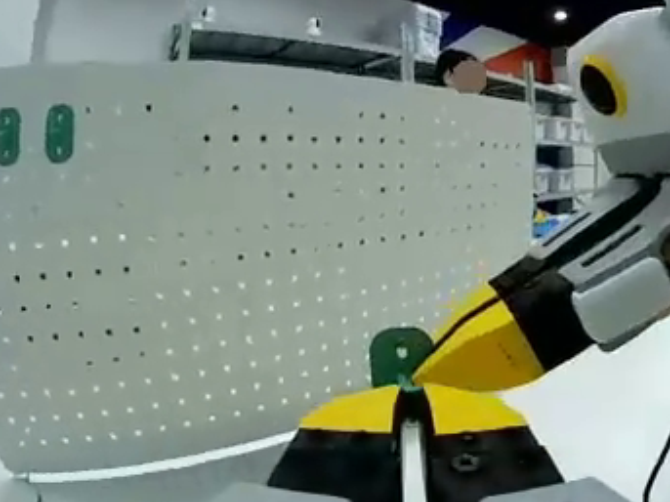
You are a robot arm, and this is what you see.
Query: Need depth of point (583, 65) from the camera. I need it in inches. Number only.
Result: 4.9
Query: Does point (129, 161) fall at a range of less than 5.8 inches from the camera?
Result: no
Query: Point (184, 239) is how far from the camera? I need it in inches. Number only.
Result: 13.2
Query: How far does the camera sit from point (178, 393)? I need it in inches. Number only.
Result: 13.8
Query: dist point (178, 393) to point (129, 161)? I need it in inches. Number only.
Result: 8.2
